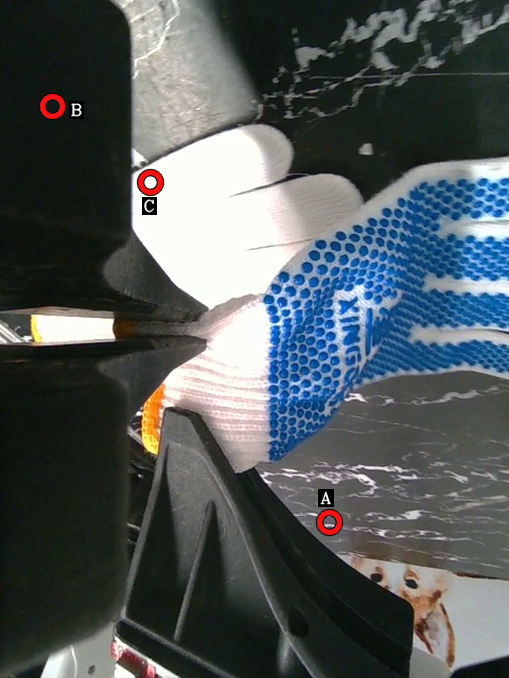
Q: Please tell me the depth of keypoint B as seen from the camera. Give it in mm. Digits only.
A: 30
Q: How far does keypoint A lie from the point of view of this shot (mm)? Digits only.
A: 477
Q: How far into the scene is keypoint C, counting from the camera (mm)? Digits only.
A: 182
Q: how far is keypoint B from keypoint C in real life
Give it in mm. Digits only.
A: 162
